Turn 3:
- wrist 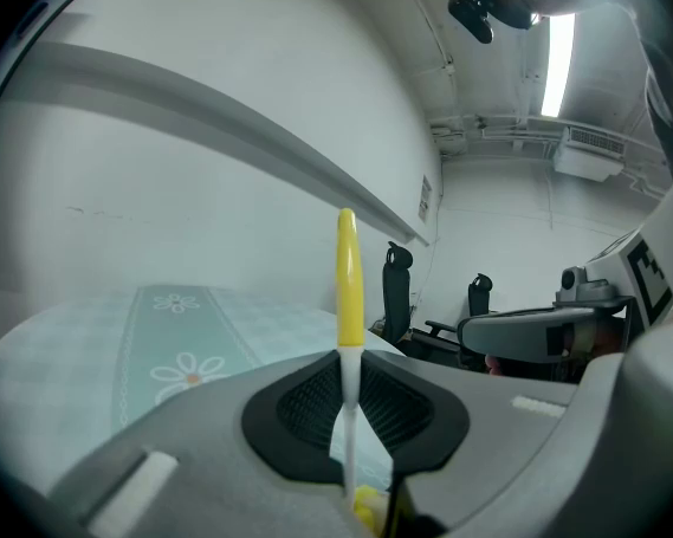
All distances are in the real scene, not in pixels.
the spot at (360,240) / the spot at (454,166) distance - 2.5 metres.
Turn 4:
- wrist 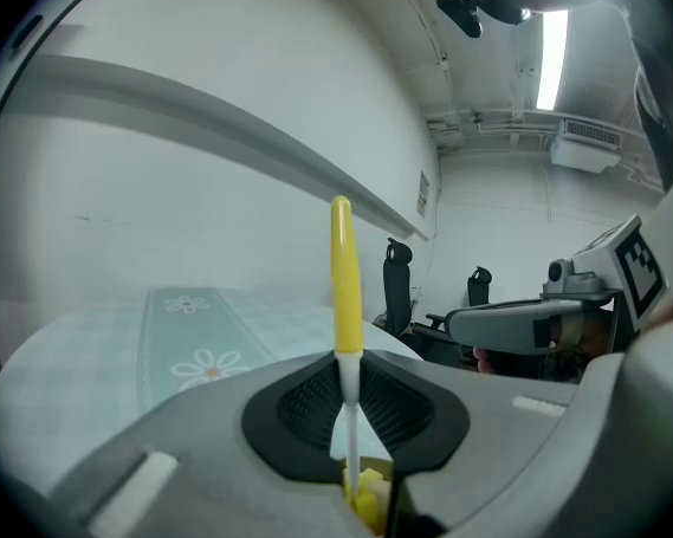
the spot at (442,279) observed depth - 2.6 metres.
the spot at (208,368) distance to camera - 0.3 metres.
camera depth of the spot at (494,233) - 2.1 metres.
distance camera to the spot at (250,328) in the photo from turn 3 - 0.5 metres.
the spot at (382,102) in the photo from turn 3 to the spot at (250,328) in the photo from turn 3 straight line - 1.8 metres.
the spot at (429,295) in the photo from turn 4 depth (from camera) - 2.7 metres.
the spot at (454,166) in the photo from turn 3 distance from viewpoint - 2.4 metres.
